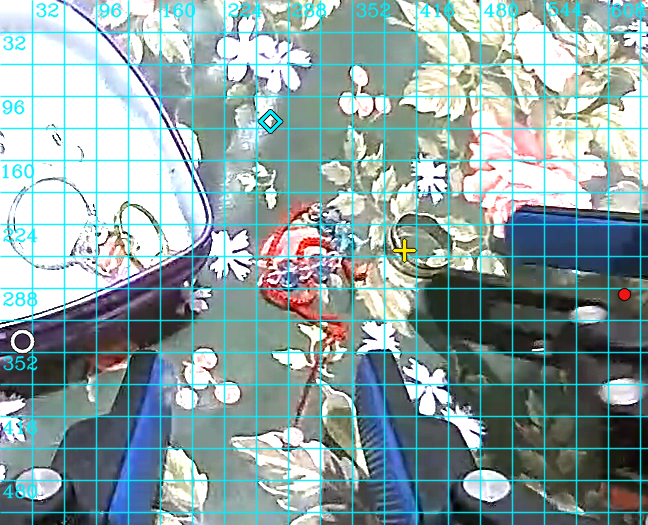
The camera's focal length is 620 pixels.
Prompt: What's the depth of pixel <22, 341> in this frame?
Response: 11.0 centimeters

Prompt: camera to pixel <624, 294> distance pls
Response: 19.0 centimeters

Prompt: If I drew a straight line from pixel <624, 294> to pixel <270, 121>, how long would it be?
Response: 12.9 centimeters

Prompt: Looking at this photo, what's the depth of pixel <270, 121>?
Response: 17.9 centimeters

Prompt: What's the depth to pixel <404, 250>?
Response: 18.5 centimeters

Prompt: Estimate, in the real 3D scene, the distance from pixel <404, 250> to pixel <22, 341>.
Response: 11.4 centimeters

